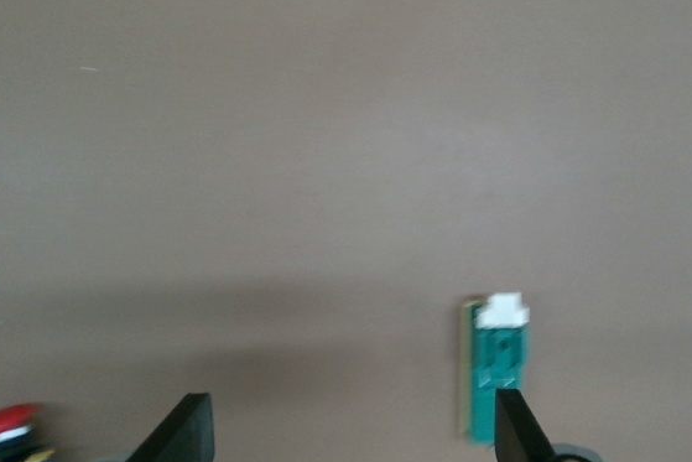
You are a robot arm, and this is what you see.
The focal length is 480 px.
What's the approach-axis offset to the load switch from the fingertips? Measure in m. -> 0.230
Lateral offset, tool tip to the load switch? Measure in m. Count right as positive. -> 0.103
